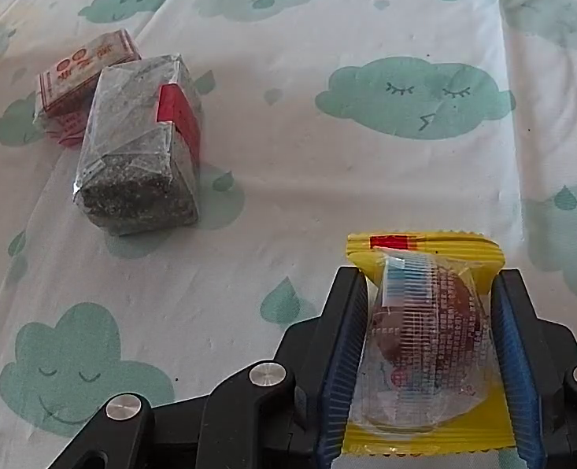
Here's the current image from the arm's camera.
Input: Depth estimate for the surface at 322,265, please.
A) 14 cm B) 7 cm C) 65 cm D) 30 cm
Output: A) 14 cm
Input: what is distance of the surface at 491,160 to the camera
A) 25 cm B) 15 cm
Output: B) 15 cm
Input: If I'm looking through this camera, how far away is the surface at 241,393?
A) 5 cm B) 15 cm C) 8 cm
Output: C) 8 cm
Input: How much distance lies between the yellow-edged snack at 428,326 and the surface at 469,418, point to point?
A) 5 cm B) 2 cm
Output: B) 2 cm
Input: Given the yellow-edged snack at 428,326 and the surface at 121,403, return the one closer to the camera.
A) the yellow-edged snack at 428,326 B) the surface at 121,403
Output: B) the surface at 121,403
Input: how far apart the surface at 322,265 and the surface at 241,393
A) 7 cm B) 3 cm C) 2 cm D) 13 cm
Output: A) 7 cm
